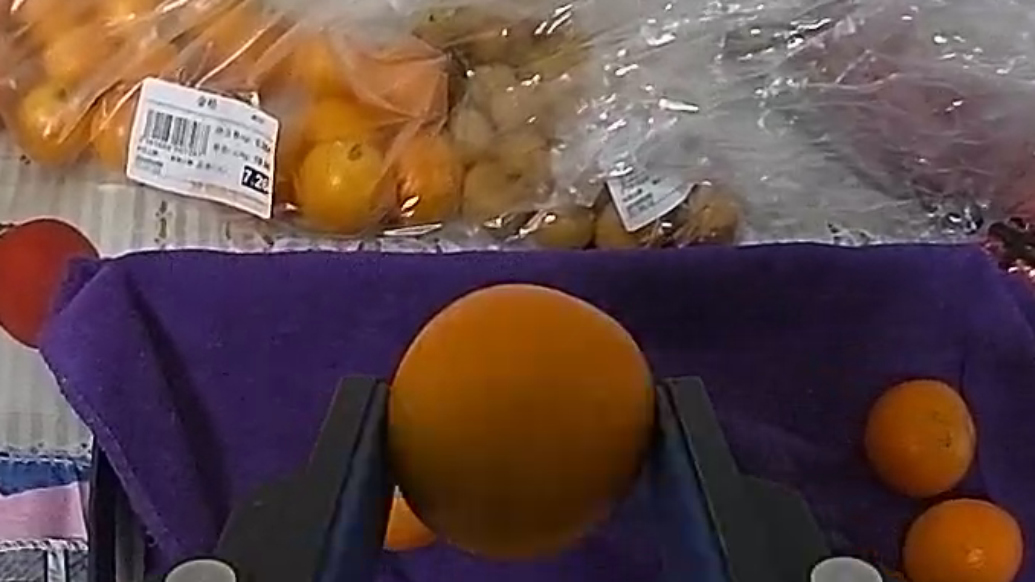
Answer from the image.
Prompt: I'd like to know the width of the white price label at (191,142). Use centimeters. Reply in plain English.
Response: Best guess: 4 cm.

Prompt: i need the depth for the white price label at (191,142)
Use centimeters. Reply in plain English.
Response: About 31 cm from the camera.

